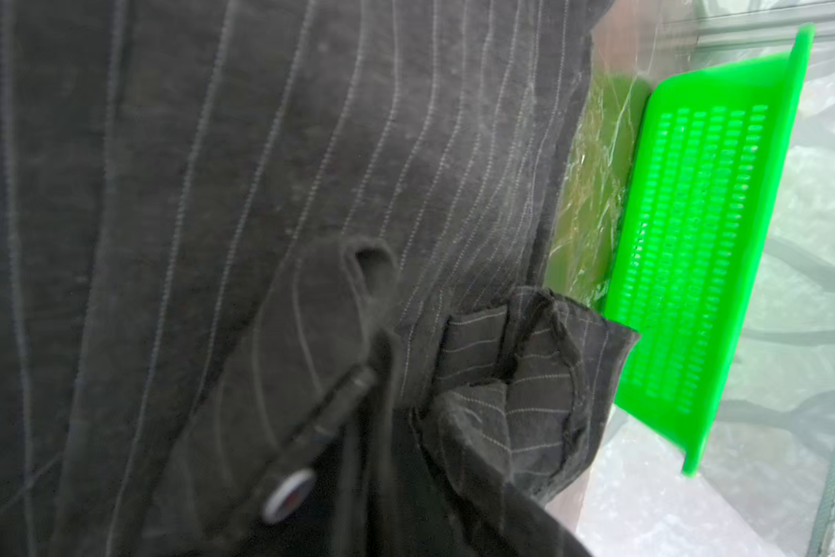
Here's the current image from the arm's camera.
Prompt: Determine which of the green basket at pixel (719, 117) and the pinstripe cloth at pixel (152, 87) is farther from the gripper's fingertips and name it.
Response: green basket

Prompt: In terms of the image's left and right, which way does the white button go to reach the green basket at pixel (719, 117)?
Response: right

Prompt: If the green basket at pixel (719, 117) stays put, does the white button need a nudge closer to the camera or farther from the camera to meet it?
Response: farther

Prompt: With respect to the white button, does the green basket at pixel (719, 117) appear down or up in the frame?
Response: up

